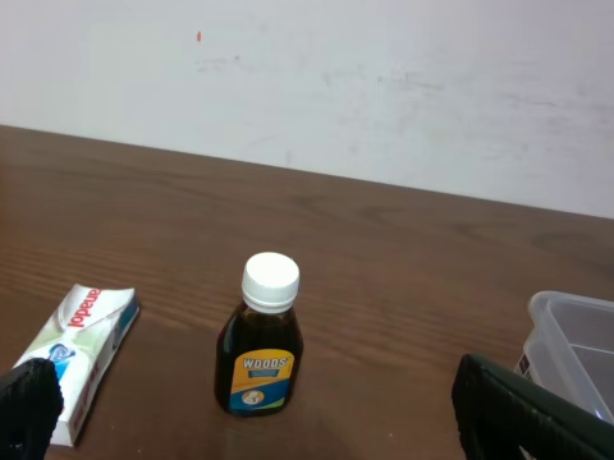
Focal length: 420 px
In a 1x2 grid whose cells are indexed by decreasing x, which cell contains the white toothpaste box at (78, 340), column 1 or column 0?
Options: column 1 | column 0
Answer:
column 1
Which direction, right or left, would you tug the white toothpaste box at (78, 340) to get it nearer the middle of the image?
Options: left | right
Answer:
right
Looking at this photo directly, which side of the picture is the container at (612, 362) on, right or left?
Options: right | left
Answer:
right
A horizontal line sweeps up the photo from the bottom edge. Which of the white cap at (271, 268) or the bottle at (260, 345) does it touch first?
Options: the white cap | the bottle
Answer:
the bottle
